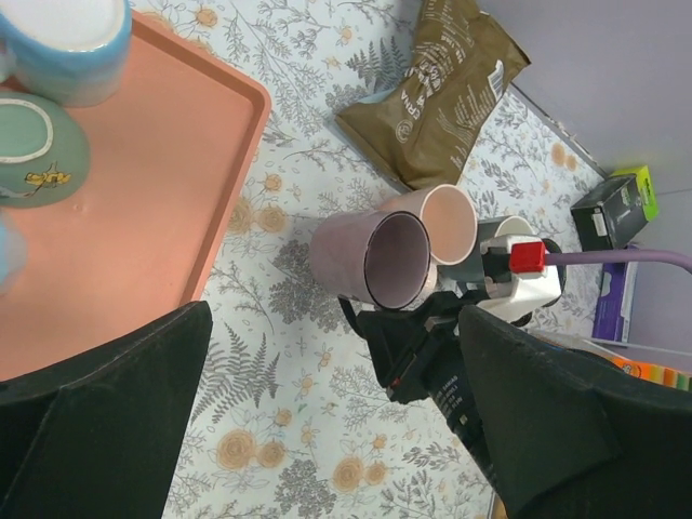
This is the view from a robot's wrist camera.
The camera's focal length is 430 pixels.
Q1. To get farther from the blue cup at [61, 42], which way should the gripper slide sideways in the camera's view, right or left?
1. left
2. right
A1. 2

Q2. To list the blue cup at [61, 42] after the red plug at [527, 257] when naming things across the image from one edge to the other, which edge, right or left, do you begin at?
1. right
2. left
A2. 1

